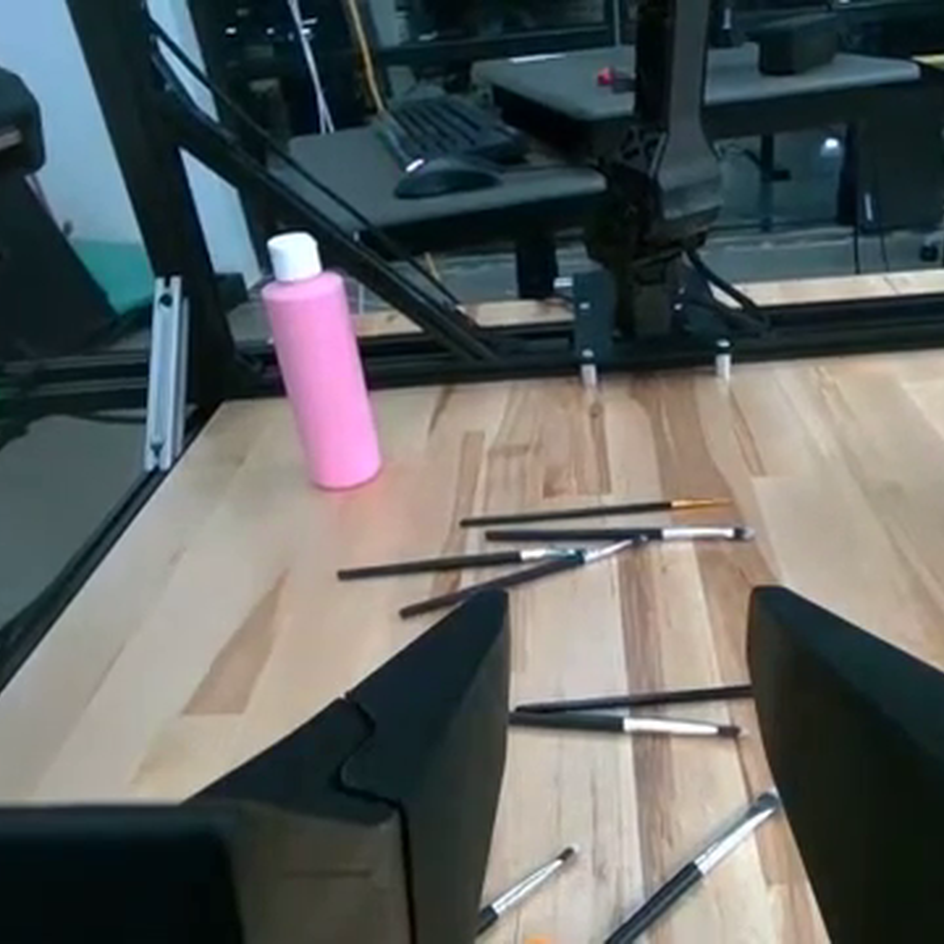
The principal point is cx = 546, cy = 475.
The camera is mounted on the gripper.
Output the position of the pink bottle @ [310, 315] relative to the camera: x, y, z in mm, axes x right, y down, z forward.
(-150, -92, 506)
